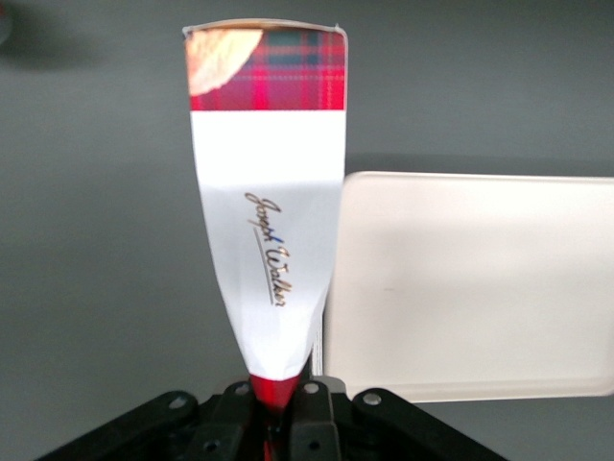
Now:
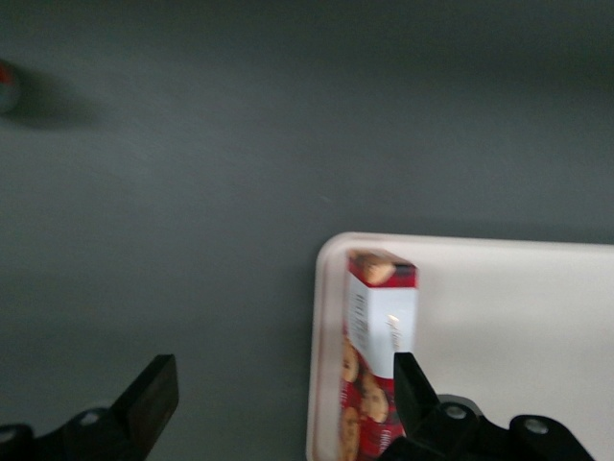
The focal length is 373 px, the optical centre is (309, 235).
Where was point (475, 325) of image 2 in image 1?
[510, 268]
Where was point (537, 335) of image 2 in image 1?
[563, 277]
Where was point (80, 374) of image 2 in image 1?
[151, 314]
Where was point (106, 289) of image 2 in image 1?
[173, 235]
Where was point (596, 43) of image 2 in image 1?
out of view
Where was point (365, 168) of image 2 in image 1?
[419, 120]
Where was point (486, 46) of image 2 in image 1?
out of view
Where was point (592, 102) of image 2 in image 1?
out of view
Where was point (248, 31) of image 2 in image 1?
out of view
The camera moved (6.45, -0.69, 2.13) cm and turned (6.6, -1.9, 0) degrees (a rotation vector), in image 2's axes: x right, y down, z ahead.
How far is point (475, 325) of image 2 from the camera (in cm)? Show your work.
In image 1: (510, 268)
Lens distortion: small
Corrected for the turn = (510, 268) rotated by (-6.6, 1.9, 0) degrees = (530, 313)
Disparity in x = 530 − 475 = 55 px
Pixels from centre = 530 − 309 = 221 px
Depth = (focal length × move right − pixels from centre × move ahead) ÷ disparity = (373 × 6.45 − 221 × 2.13) ÷ 55 = (2405.85 − 470.73) ÷ 55 = 1935.12 ÷ 55 = 35.2 cm
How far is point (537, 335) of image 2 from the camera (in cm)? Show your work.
In image 1: (563, 277)
Lens distortion: small
Corrected for the turn = (563, 277) rotated by (-6.6, 1.9, 0) degrees = (587, 323)
Disparity in x = 587 − 537 = 50 px
Pixels from centre = 587 − 309 = 278 px
Depth = (focal length × move right − pixels from centre × move ahead) ÷ disparity = (373 × 6.45 − 278 × 2.13) ÷ 50 = (2405.85 − 592.14) ÷ 50 = 1813.71 ÷ 50 = 36.3 cm
